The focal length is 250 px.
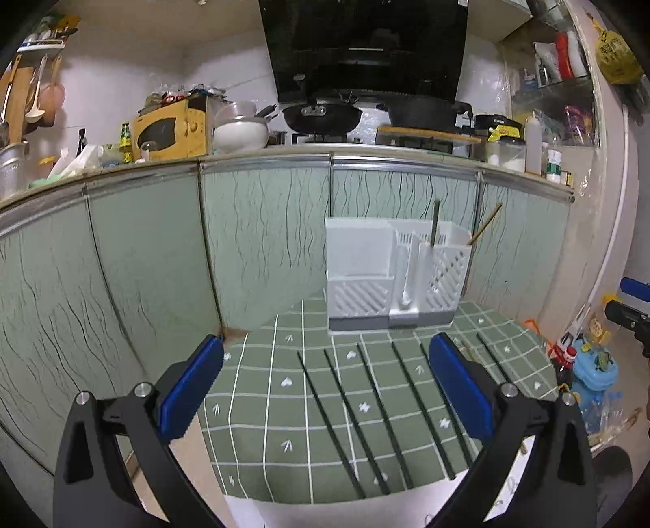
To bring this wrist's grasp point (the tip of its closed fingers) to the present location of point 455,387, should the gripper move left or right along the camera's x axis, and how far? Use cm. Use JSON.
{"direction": "right", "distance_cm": 5.1}

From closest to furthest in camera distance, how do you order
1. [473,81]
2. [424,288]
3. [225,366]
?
[225,366] → [424,288] → [473,81]

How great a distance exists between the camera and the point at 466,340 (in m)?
0.390

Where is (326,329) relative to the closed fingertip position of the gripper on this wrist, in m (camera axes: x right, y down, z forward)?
(0.004, 0.072, 0.303)

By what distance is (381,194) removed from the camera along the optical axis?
686 mm

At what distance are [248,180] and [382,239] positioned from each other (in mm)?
536

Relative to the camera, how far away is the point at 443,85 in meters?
0.839

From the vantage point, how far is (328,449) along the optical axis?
0.226m

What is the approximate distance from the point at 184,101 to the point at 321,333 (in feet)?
3.586

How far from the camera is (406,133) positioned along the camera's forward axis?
2.493 feet

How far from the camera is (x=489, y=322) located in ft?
1.428

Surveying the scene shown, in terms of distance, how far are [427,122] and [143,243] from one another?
1.011 metres

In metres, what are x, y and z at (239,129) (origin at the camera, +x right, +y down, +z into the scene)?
(-0.266, -0.433, 0.658)

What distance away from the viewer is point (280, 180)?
2.339 ft

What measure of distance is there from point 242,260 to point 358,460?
0.750 m

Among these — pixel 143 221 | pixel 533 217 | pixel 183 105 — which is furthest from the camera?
pixel 183 105

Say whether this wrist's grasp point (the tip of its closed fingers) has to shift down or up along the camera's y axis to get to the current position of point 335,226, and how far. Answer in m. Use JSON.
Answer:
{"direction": "up", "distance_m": 0.099}

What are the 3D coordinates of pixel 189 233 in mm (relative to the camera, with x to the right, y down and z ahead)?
(-451, -120, 747)

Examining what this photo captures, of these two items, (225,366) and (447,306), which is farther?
(447,306)

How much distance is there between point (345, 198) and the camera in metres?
0.708

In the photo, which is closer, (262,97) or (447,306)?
(447,306)

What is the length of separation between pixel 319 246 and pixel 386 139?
0.555 metres

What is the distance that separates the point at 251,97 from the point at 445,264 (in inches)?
52.81

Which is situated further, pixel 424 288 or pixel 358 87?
pixel 358 87

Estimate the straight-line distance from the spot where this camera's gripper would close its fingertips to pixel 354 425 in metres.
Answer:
0.201

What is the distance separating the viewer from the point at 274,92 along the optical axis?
1.083 meters

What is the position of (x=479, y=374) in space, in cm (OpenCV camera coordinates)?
(5.8, 3.9, 7.4)
